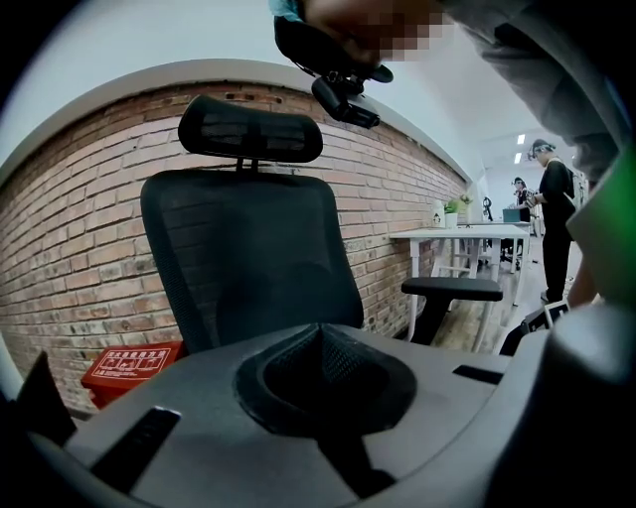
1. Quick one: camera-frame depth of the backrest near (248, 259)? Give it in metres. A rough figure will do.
0.31m.
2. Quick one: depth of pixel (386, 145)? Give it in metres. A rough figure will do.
0.80m.
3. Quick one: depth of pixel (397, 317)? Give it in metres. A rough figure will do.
0.85m.
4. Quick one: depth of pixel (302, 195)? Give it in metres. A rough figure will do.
0.42m.
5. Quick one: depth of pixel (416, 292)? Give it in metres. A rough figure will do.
0.34m.
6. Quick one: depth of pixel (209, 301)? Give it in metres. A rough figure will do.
0.25m.
